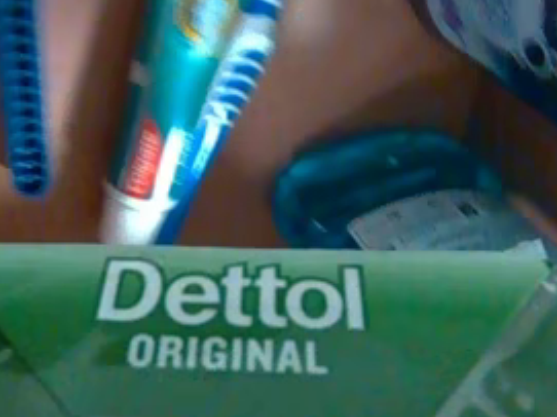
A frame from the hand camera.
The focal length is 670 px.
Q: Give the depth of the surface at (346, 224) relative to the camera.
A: approx. 8.2 inches
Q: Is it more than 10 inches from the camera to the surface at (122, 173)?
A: no
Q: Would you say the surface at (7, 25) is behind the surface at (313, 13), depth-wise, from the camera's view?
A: no
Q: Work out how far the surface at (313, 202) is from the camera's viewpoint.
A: approx. 8.8 inches
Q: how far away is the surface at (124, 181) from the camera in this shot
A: approx. 7.8 inches
